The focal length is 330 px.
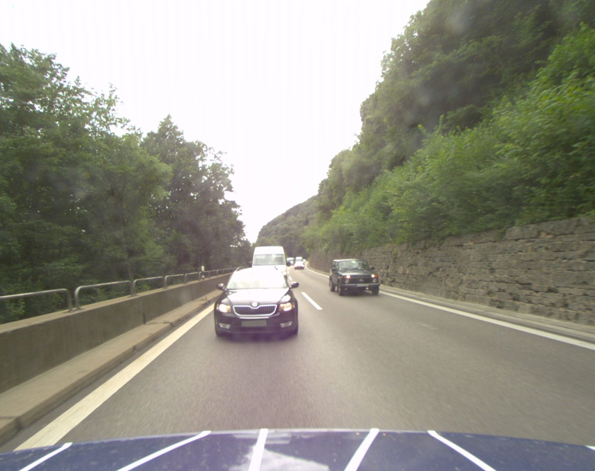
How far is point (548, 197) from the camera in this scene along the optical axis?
8.49 m

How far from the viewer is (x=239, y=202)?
4100cm

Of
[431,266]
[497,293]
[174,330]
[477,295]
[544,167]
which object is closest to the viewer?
[174,330]

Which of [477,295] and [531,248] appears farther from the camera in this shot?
[477,295]

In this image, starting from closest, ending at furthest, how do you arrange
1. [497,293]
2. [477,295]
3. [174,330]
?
[174,330], [497,293], [477,295]

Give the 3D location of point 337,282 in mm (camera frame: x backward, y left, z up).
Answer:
(-15794, -1806, -2310)

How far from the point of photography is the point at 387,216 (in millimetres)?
23244

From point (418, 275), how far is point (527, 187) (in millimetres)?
5935

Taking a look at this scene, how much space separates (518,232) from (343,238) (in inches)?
881

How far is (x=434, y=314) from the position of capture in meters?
9.97

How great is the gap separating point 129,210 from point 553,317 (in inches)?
862

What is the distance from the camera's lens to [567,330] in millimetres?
7249

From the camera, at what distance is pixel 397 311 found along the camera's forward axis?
1086cm

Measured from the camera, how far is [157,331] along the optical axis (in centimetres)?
740

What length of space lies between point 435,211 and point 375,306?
441cm

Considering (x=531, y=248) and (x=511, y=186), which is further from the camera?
(x=511, y=186)

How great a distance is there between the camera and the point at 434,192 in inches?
593

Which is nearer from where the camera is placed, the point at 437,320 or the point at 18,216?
the point at 437,320

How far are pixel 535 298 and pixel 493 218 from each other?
3.26 m

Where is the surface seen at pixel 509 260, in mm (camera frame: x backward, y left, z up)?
(-9511, -5676, -740)

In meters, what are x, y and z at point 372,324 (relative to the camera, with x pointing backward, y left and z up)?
(-8.73, -1.93, -2.37)

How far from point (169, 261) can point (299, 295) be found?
514 inches

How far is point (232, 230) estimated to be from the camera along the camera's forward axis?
153ft
